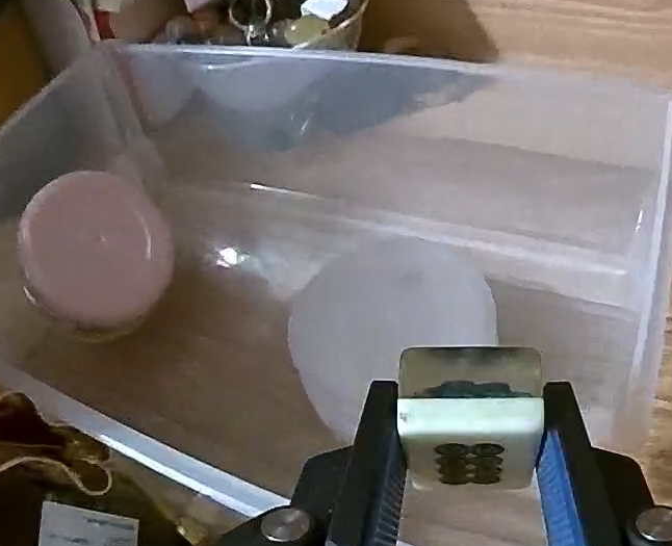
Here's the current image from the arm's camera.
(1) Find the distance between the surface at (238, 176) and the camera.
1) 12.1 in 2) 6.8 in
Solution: 1
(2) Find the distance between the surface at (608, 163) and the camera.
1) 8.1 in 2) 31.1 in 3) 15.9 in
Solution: 1
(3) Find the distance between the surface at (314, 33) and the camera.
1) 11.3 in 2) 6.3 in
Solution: 1
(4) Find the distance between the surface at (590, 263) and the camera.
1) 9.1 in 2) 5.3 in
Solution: 1
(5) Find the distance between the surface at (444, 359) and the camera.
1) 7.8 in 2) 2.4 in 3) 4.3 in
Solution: 3
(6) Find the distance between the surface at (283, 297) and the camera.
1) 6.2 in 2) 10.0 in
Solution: 2
